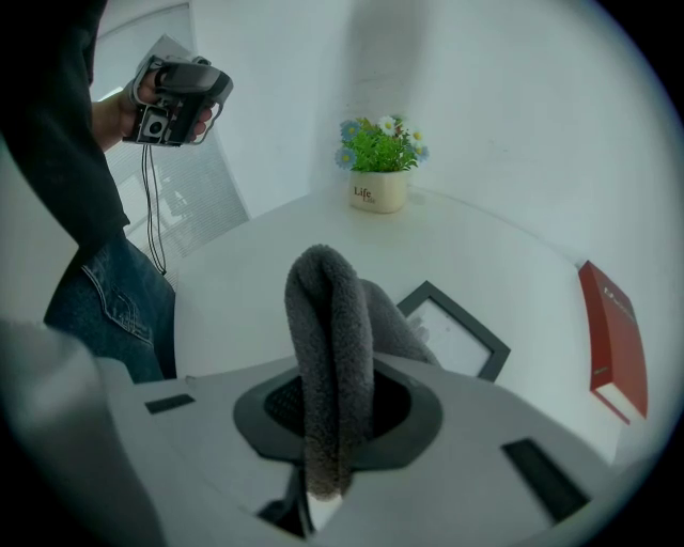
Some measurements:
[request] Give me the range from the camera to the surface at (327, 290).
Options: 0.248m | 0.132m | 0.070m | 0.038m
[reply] 0.070m
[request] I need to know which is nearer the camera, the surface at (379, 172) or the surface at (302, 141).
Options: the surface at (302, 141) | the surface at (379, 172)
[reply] the surface at (379, 172)
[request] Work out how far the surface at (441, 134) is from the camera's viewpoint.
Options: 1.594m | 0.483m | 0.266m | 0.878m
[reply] 0.266m
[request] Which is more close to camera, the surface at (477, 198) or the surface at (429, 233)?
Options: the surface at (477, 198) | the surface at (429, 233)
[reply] the surface at (429, 233)
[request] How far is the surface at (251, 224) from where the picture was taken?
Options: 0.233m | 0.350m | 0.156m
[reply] 0.350m
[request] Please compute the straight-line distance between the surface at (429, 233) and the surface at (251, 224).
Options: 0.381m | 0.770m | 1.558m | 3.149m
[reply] 0.381m
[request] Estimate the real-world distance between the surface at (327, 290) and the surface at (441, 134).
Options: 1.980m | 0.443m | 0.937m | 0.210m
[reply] 0.443m
